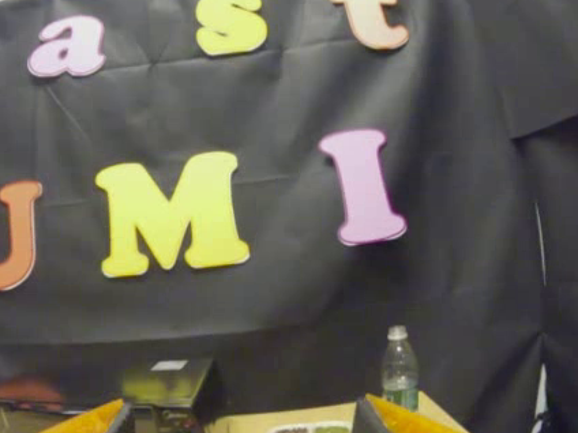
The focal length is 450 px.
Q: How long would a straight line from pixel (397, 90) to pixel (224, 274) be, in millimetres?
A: 670 millimetres
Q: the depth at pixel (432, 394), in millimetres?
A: 962 millimetres
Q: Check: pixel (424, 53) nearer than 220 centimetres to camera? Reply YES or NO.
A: YES
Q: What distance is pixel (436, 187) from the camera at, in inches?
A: 41 inches
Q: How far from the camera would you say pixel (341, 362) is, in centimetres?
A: 97 centimetres
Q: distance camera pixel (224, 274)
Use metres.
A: 0.99 metres
